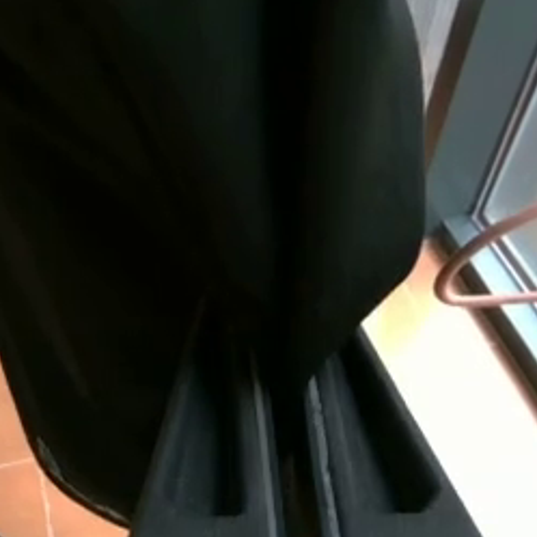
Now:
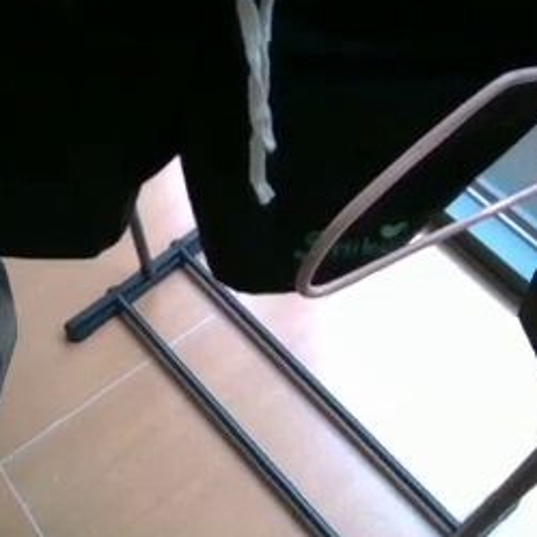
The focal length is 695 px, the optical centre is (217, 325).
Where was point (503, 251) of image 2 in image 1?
out of view
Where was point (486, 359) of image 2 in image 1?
out of view
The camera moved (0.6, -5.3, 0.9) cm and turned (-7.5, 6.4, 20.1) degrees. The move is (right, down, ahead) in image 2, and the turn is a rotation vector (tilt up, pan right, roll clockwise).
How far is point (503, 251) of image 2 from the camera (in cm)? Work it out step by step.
In image 1: out of view, so can't triangulate
Depth by eye ≈ 132.7 cm
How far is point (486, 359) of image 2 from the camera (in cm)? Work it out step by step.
In image 1: out of view, so can't triangulate
Depth by eye ≈ 129.6 cm
